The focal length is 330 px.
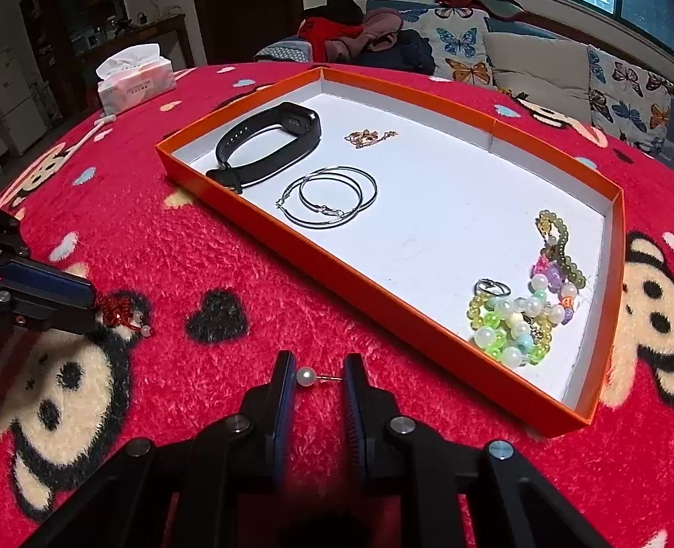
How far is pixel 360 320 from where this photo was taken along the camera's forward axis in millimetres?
149

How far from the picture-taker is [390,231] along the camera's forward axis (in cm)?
17.9

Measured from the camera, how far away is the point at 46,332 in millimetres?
138

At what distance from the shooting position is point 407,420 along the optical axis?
0.08 metres

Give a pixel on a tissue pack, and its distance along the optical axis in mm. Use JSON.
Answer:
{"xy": [136, 76], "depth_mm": 342}

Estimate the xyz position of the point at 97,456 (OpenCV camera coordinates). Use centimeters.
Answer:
(-10.4, 8.2, 9.8)

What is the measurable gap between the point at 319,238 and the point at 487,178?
0.433 ft

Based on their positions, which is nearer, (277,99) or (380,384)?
(380,384)

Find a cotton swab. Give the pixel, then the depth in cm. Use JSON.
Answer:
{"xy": [95, 128], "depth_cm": 33.3}

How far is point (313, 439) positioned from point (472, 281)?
0.11 metres

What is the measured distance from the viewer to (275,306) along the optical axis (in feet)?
0.51

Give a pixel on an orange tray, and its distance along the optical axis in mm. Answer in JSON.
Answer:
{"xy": [369, 290], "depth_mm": 127}

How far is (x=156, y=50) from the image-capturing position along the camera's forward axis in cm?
37.5

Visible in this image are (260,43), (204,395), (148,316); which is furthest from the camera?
(260,43)

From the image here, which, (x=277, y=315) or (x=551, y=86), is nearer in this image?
(x=277, y=315)

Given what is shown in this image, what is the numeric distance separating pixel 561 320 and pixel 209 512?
0.544ft

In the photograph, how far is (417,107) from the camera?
0.25 meters

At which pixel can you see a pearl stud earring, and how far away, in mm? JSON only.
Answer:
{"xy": [307, 377], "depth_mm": 128}

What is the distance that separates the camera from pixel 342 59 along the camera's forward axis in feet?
3.90

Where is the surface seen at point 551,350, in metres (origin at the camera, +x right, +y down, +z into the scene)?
(0.105, 0.037, 0.131)

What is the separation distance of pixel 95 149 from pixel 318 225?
0.33 meters
